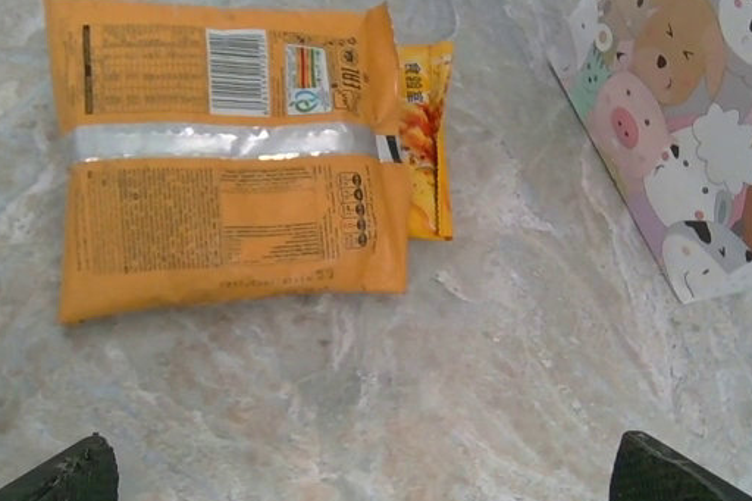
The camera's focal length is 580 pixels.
Query: If this image were a map with north pointing down, which of the yellow packet at (428, 62) or the large packet at (238, 172) would lie further north?
Result: The large packet.
Query: To decrease the gap between the yellow packet at (428, 62) and the large packet at (238, 172) by moving only the yellow packet at (428, 62), do I sweep it left or right in the image?
Result: Left.
Query: With x increasing to the right across the image, is the x-coordinate of the large packet at (238, 172) less than that of the yellow packet at (428, 62)?
Result: Yes.
Query: In a top-to-bottom list of what's in the photo, would the large packet at (238, 172) be placed after the yellow packet at (428, 62)?
Result: Yes.
